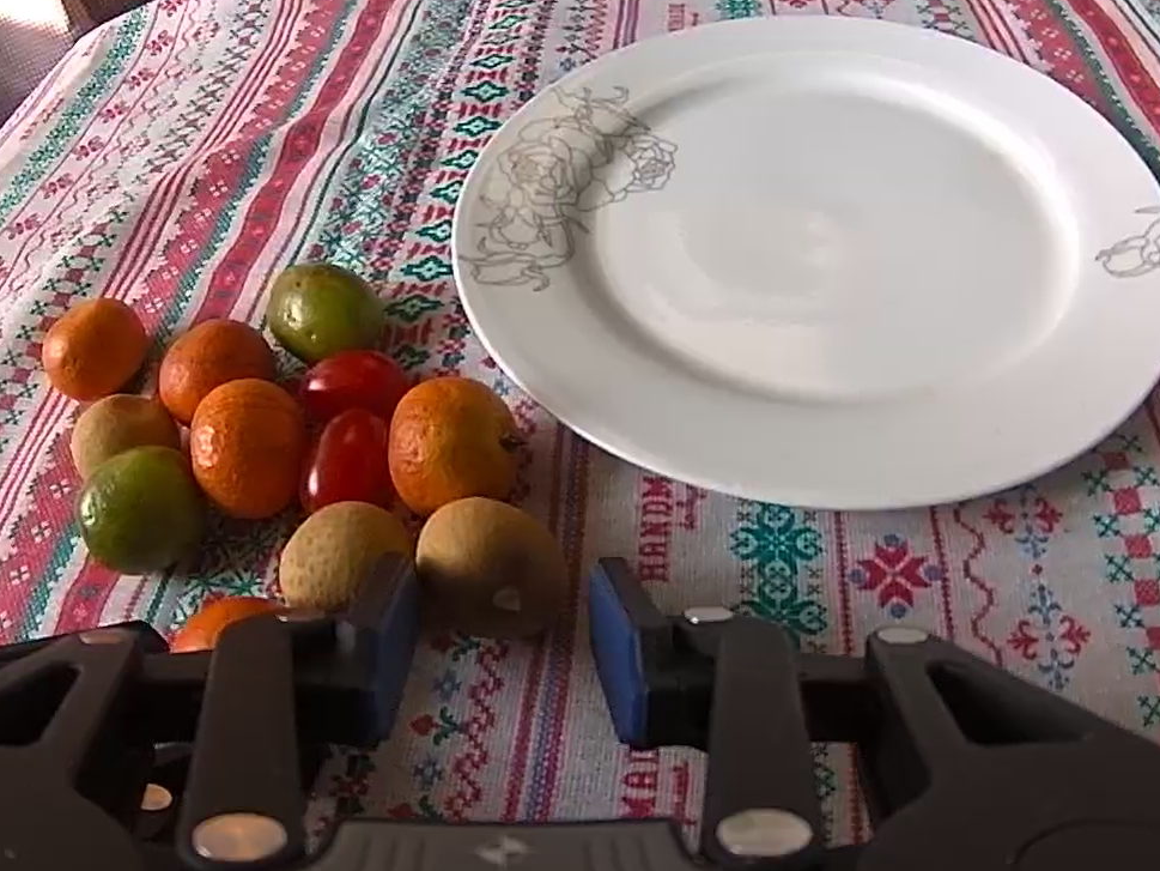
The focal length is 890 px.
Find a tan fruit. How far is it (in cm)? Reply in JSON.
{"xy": [489, 563], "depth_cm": 16.2}
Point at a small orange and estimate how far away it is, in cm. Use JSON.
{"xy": [249, 428], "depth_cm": 19.5}
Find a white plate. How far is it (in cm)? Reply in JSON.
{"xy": [848, 266], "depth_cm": 22.1}
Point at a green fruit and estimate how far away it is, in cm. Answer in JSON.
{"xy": [143, 509], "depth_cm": 19.0}
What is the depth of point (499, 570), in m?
0.162
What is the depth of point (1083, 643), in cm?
14.3
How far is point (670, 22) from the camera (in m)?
0.328
